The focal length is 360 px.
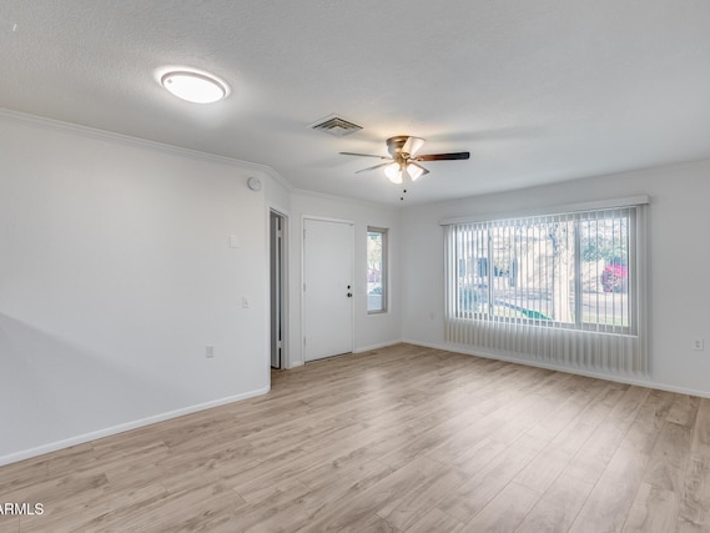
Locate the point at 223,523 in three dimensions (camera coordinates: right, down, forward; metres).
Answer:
(-0.71, 1.39, 1.93)

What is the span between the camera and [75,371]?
2.81m

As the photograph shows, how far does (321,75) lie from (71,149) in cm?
219

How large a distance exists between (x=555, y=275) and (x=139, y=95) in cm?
488

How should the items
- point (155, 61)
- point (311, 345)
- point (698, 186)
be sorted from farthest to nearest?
point (311, 345)
point (698, 186)
point (155, 61)

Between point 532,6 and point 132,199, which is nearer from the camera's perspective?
point 532,6

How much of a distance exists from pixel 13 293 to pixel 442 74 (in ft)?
10.8

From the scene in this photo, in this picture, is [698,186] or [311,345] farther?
[311,345]

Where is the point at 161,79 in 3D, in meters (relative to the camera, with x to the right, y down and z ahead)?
(-1.15, -1.11, 2.11)

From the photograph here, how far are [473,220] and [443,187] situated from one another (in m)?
0.90

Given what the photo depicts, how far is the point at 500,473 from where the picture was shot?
7.84 feet

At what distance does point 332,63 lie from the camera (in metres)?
1.96

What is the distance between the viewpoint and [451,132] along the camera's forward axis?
9.67 feet

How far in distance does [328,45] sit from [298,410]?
10.0ft

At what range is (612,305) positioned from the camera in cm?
430

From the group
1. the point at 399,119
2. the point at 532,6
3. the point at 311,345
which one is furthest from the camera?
the point at 311,345

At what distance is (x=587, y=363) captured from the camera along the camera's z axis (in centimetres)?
451

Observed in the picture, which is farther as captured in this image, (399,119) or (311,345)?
(311,345)

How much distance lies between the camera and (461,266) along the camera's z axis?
572 centimetres

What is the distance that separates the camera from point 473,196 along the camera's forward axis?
18.1 feet

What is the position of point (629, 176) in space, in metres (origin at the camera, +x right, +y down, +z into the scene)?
(3.24, -1.06, 4.20)

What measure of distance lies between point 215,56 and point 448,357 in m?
4.90

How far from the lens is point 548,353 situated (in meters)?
4.83
